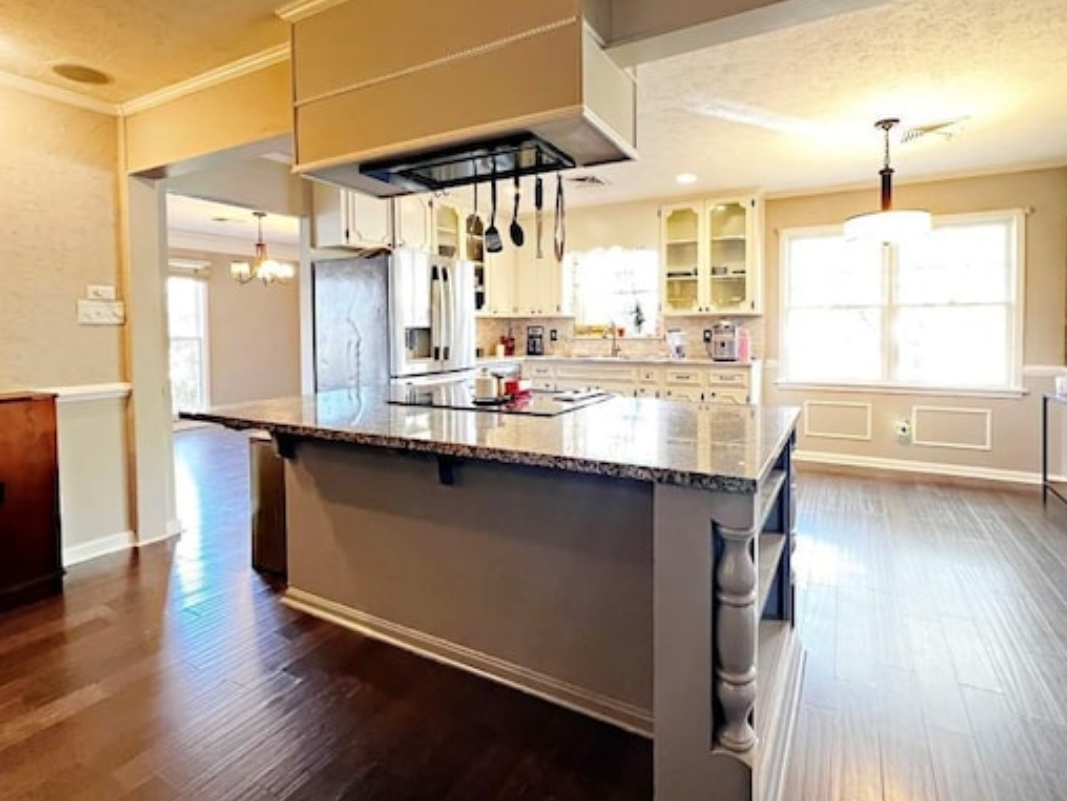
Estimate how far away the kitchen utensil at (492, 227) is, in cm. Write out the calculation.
Edges: (490, 181), (495, 253)
Real size ≈ 30.2 cm
Apparent size = √((495 − 490)² + (253 − 181)²) = 72 px
Focal length ≈ 560 px
Distance = focal length × real size ÷ apparent size = 560 × 30.2 ÷ 72 = 234.9 cm
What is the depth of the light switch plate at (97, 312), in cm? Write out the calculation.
Edges: (76, 311), (124, 313)
Real size ≈ 26.6 cm
Apparent size = √((124 − 76)² + (313 − 311)²) = 48 px
Distance = focal length × real size ÷ apparent size = 560 × 26.6 ÷ 48 = 310.3 cm
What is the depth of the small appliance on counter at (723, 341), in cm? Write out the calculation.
Edges: (723, 320), (723, 361)
Real size ≈ 36.8 cm
Apparent size = 361 − 320 = 41 px
Distance = focal length × real size ÷ apparent size = 560 × 36.8 ÷ 41 = 502.6 cm
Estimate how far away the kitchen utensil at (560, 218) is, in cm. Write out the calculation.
Edges: (561, 175), (558, 262)
Real size ≈ 33.8 cm
Apparent size = √((561 − 558)² + (262 − 175)²) = 87 px
Distance = focal length × real size ÷ apparent size = 560 × 33.8 ÷ 87 = 217.6 cm
